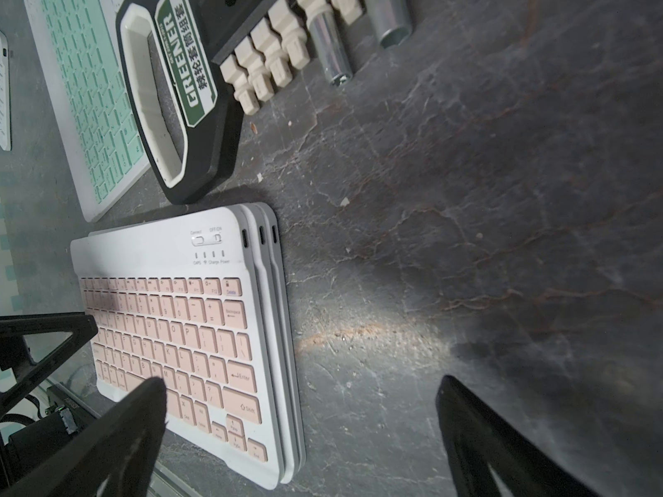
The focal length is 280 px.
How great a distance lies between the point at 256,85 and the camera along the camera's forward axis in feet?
0.44

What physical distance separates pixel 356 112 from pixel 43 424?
53.0 centimetres

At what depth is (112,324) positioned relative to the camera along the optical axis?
0.742ft

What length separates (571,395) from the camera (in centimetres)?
10.4

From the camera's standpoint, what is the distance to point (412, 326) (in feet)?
0.41

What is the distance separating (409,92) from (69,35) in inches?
12.70

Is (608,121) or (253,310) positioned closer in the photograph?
(608,121)

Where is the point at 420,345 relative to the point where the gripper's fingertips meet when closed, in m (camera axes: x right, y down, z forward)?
(0.047, -0.010, 0.028)

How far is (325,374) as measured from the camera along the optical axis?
0.15 meters

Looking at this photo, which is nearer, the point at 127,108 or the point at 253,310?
the point at 253,310

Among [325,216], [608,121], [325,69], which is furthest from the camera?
[325,216]

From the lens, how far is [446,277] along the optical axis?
11.5 centimetres

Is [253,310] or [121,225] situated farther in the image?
[121,225]

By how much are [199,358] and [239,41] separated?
0.549 feet

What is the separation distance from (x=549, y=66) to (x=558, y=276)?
0.203 ft

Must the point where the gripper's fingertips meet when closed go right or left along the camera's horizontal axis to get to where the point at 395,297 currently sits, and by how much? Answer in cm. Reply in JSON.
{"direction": "right", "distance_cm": 3.7}

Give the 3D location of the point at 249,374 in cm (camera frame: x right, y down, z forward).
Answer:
(-4.5, 6.3, 14.7)

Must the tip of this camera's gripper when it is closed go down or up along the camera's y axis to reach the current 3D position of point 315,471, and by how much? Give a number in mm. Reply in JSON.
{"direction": "down", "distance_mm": 73}

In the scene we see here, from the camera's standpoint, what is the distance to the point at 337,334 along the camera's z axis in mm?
144

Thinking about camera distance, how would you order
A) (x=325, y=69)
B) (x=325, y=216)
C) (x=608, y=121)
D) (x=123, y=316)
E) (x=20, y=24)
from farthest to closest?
(x=20, y=24) > (x=123, y=316) > (x=325, y=216) > (x=325, y=69) > (x=608, y=121)

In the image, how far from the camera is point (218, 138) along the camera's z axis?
145 millimetres

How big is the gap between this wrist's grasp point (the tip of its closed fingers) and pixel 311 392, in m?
0.07

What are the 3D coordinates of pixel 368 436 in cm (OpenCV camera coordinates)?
(1.8, 8.7, 14.4)

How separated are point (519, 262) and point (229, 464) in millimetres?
185

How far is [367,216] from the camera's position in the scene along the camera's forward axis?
12.6 cm

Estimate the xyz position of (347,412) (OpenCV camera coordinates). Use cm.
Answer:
(0.7, 7.9, 14.8)

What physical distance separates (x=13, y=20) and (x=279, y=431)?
0.53m
